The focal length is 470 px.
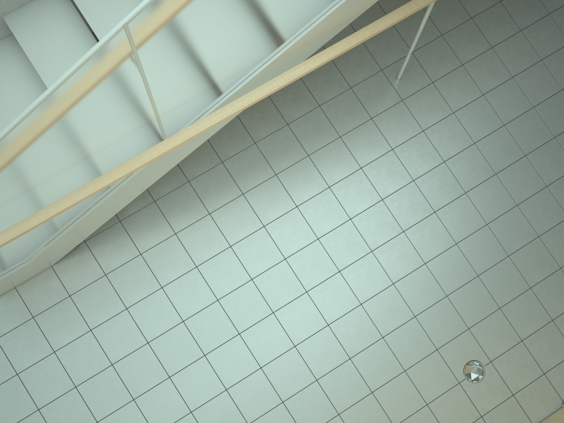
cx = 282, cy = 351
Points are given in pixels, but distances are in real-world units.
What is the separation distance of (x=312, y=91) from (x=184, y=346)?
7.93 ft

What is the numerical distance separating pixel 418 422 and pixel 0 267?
3.35 metres

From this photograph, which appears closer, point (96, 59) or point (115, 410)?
point (96, 59)

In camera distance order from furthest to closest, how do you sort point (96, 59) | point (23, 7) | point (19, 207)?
point (23, 7) > point (19, 207) > point (96, 59)

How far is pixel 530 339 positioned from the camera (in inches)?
152

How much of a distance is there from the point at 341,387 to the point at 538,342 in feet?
5.55

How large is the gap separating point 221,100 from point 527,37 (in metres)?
3.01

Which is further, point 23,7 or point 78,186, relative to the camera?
point 23,7

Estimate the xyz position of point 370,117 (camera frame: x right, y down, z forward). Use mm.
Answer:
(754, -2000, 3991)

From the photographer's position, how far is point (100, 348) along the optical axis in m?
3.67

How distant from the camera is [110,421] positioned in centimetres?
362

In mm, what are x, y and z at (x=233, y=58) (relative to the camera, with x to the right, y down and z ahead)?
(-291, -1749, 2789)

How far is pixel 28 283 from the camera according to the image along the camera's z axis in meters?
3.69

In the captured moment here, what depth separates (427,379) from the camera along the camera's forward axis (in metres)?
3.79

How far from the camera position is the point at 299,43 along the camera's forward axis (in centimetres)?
300

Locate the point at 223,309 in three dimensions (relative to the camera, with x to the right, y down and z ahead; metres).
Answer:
(-0.47, -0.34, 3.76)

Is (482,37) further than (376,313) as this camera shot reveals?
Yes

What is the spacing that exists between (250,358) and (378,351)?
1.03 m

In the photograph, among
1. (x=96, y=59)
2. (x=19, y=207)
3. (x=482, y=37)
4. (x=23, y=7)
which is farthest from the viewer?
(x=482, y=37)

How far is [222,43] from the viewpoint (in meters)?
2.63

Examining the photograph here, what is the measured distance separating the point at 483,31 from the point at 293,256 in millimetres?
2669

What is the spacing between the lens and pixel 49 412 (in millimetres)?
3603

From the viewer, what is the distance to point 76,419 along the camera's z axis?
361 cm
